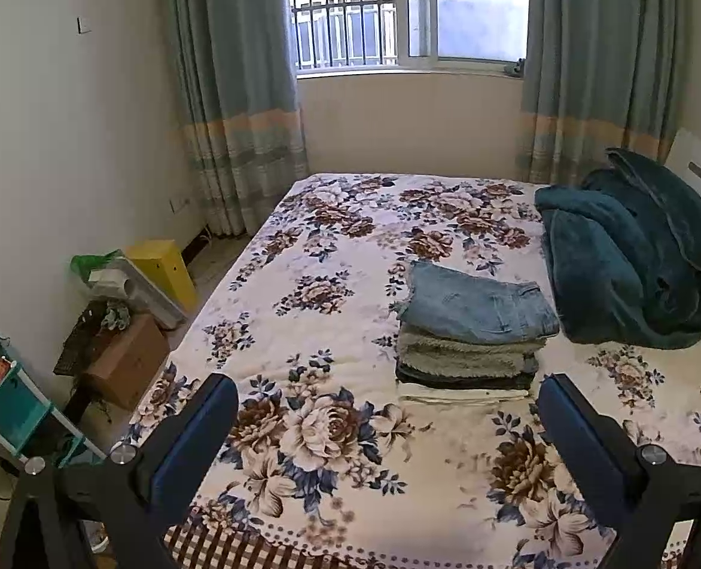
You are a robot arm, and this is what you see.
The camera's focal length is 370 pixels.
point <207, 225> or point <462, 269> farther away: point <207, 225>
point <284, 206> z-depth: 160 centimetres
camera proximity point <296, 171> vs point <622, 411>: point <622, 411>
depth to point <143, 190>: 174 centimetres
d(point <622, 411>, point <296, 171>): 187 centimetres
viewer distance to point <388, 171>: 193 centimetres
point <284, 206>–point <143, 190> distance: 87 centimetres
